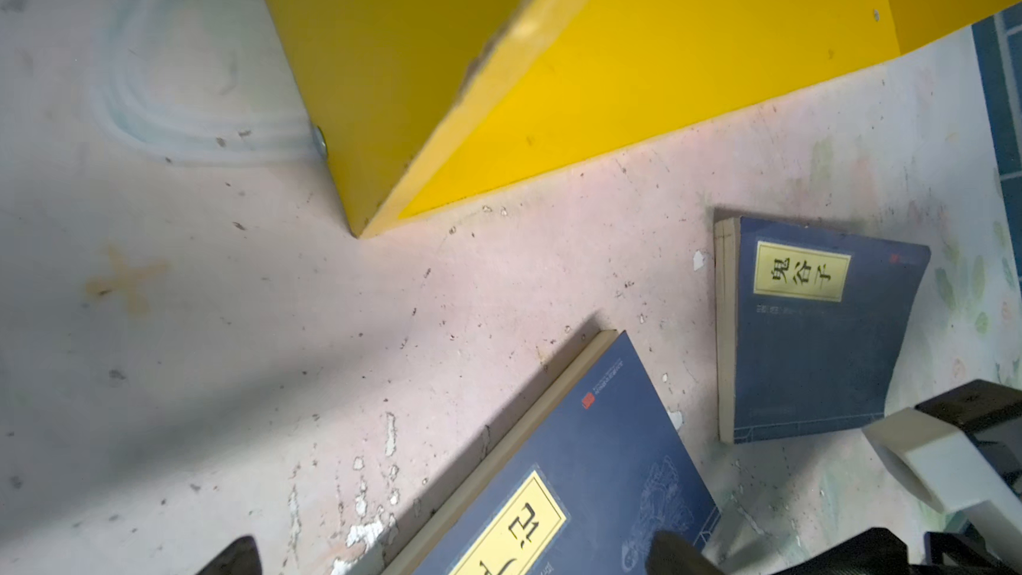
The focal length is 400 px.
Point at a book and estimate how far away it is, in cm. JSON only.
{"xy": [816, 292], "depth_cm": 26.6}
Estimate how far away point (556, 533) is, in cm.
17.9
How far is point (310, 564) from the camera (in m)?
0.15
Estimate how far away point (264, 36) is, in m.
0.15
